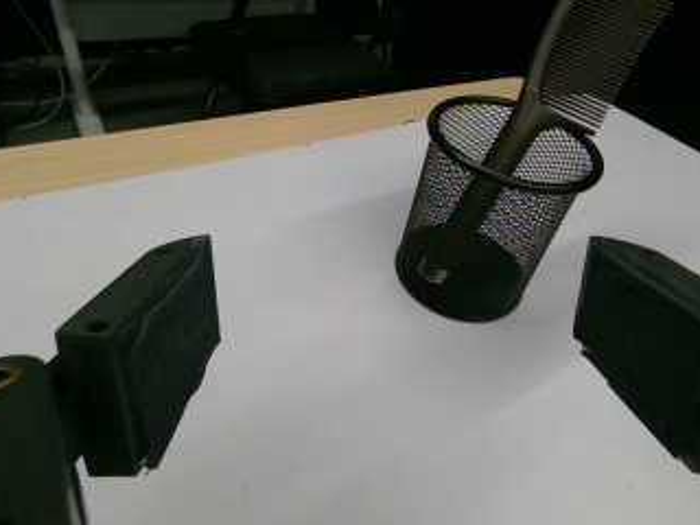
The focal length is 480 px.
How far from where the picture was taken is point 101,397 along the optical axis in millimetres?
71

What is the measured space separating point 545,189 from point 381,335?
113 millimetres

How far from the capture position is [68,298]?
0.250 metres

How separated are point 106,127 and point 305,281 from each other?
4.935 feet

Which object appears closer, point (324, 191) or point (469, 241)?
point (469, 241)

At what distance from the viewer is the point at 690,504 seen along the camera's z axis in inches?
8.31

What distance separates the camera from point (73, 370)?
0.071 m

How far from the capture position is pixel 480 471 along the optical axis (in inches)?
8.29

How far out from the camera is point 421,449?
0.704 feet

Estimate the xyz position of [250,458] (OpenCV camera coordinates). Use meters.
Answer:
(-0.042, 0.083, 0.202)

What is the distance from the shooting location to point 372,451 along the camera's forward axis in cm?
21.1

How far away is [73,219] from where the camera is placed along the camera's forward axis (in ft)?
0.961

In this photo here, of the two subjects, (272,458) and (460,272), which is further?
(460,272)

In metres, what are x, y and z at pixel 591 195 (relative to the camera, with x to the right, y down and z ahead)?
(0.206, -0.057, 0.396)

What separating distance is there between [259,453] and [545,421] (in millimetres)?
140

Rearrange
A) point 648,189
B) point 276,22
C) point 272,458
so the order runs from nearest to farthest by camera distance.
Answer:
1. point 272,458
2. point 648,189
3. point 276,22

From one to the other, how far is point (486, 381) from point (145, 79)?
1897 mm
